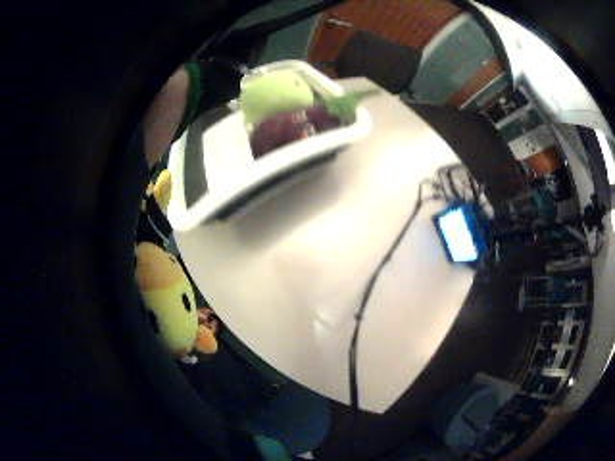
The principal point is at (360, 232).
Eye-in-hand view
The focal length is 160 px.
Operator: Estimate depth: the point at 331,139.
Robot: It's about 15.5 cm away.
Operator: Say how far the point at 331,139 is from the point at 469,256.
Robot: I get 32.6 cm.
Operator: From this vantage point, how far off is the point at 469,256?
Robot: It's 27.5 cm away.
